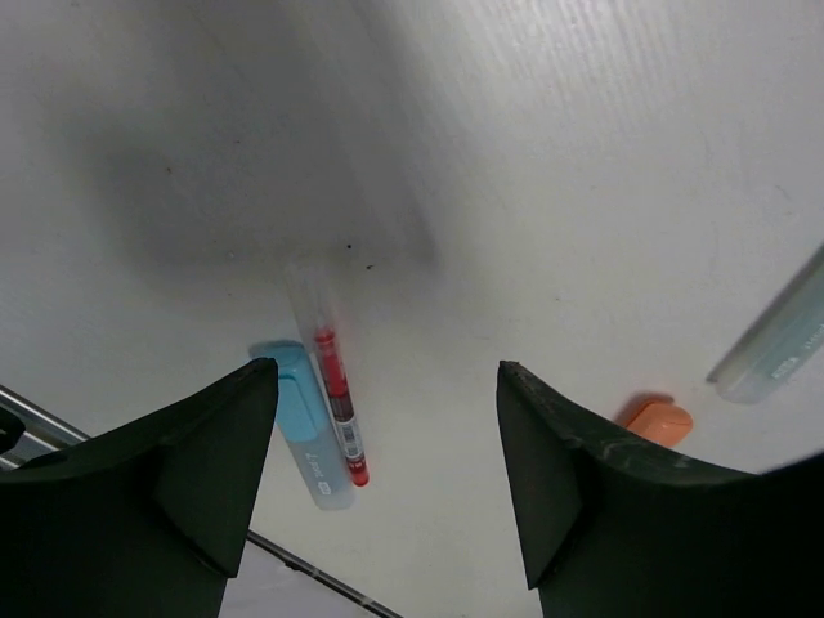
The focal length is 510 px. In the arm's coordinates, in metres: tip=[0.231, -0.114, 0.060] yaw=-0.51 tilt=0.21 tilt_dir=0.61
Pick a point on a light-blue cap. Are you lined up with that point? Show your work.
Light-blue cap: at (303, 425)
Spot straight below the gripper: (376, 274)
Offset right in the image ≈ -0.036 m
Offset up in the image ≈ -0.071 m
Image right, in the arm's axes = (cos(yaw), sin(yaw)) = (cos(-0.51), sin(-0.51)) = (0.873, -0.488)
Image up, in the arm's axes = (-sin(yaw), cos(yaw)) = (0.488, 0.873)
Move = offset right × image right + offset up × image up = -0.036 × (0.873, -0.488) + (-0.071) × (0.488, 0.873) = (-0.066, -0.044) m
New position = tip + move = (0.231, -0.114) + (-0.066, -0.044) = (0.165, -0.158) m
Distance to move = √((-0.066)² + (-0.044)²) = 0.079 m
Lined up (within 0.02 m)? 0.079 ≥ 0.02, so no
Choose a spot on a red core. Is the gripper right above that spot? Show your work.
Red core: at (337, 406)
Spot straight below the gripper: (376, 274)
Offset right in the image ≈ -0.020 m
Offset up in the image ≈ -0.067 m
Image right, in the arm's axes = (cos(yaw), sin(yaw)) = (cos(-0.51), sin(-0.51)) = (0.873, -0.488)
Image up, in the arm's axes = (-sin(yaw), cos(yaw)) = (0.488, 0.873)
Move = offset right × image right + offset up × image up = -0.020 × (0.873, -0.488) + (-0.067) × (0.488, 0.873) = (-0.050, -0.049) m
New position = tip + move = (0.231, -0.114) + (-0.050, -0.049) = (0.181, -0.163) m
Distance to move = √((-0.050)² + (-0.049)²) = 0.070 m
Lined up (within 0.02 m)? 0.070 ≥ 0.02, so no
